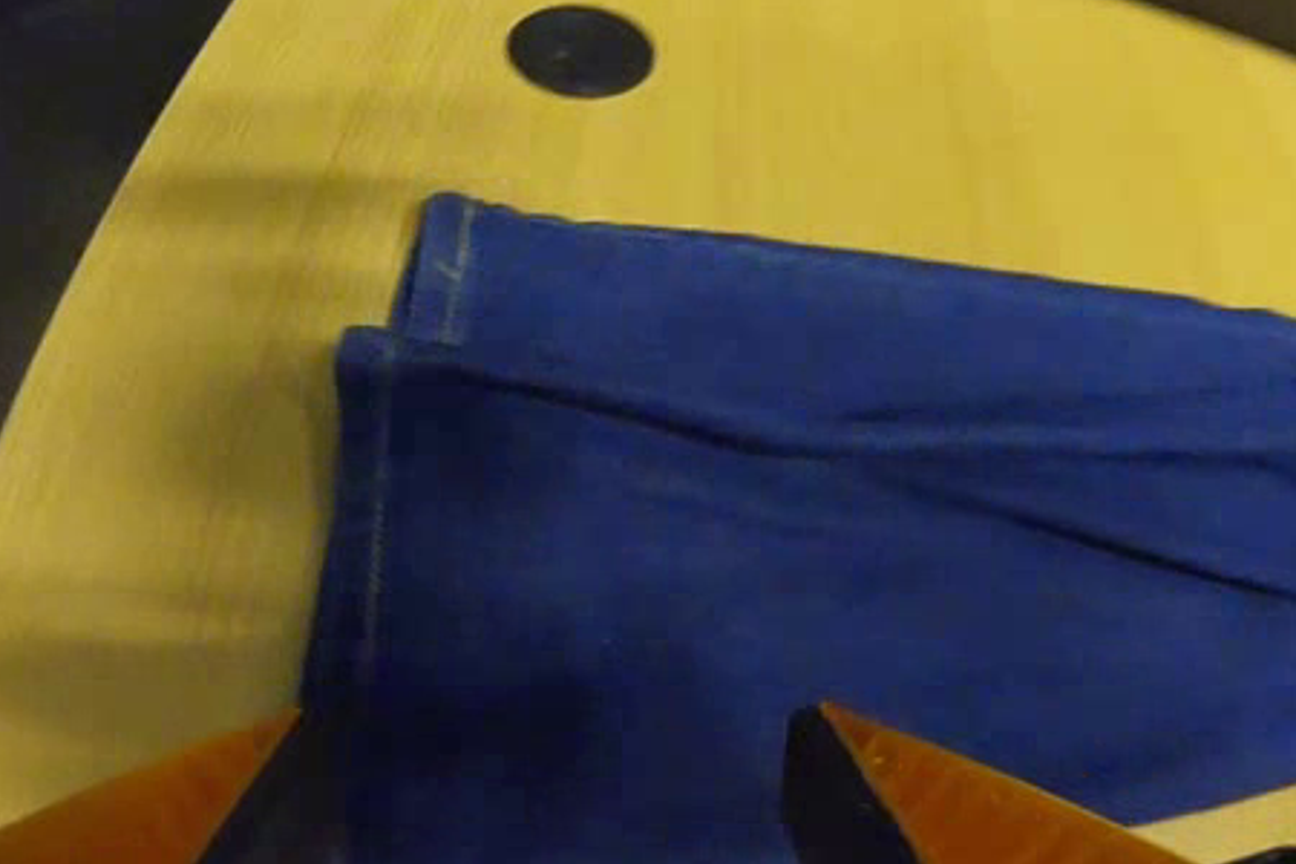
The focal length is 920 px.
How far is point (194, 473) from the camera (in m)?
0.23
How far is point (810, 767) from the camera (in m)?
0.13
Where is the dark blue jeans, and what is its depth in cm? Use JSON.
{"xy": [1185, 548], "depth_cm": 24.1}
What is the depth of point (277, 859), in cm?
10.7
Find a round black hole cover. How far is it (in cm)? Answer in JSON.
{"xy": [583, 53], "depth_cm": 31.4}
